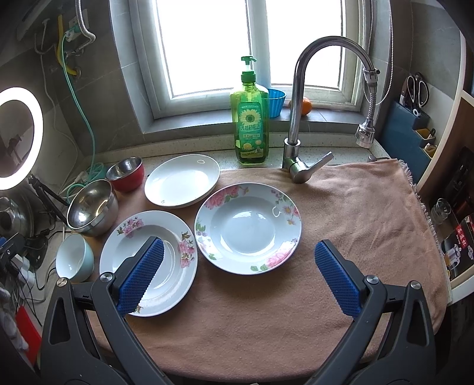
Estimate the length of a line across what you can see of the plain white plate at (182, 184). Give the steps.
True span ≈ 17.8 cm
Edge pixels: (145, 196), (219, 166)
Apparent span = √((219 - 145)² + (196 - 166)²) = 80 px
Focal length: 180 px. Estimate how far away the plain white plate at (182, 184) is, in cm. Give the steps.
Depth = focal length · true span / apparent span = 180 · 17.8 / 80 = 40.0 cm
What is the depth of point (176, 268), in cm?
26.2
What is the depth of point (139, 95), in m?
0.479
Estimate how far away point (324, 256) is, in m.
0.097
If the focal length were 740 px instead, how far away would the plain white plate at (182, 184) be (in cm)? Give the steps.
Depth = focal length · true span / apparent span = 740 · 17.8 / 80 = 164.7 cm
